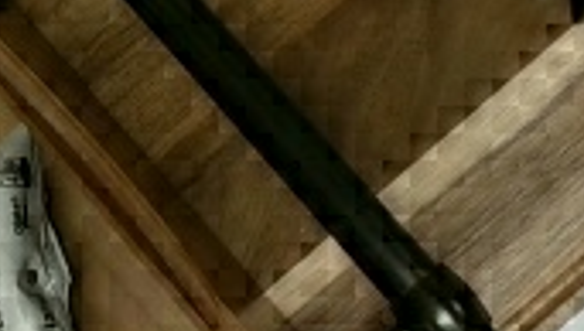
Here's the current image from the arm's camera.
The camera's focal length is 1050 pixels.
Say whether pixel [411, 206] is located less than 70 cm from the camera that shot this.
Yes
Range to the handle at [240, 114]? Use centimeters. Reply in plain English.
In camera coordinates, the handle at [240, 114] has a depth of 38.6 cm.
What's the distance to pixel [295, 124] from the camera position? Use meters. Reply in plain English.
The camera sees pixel [295, 124] at a depth of 0.383 m.
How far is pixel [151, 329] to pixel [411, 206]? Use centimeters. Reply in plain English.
Pixel [151, 329] and pixel [411, 206] are 11.8 cm apart.
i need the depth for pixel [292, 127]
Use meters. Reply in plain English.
In camera coordinates, pixel [292, 127] has a depth of 0.382 m.
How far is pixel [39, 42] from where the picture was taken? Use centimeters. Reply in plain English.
From the lens, pixel [39, 42] is about 43.5 cm away.
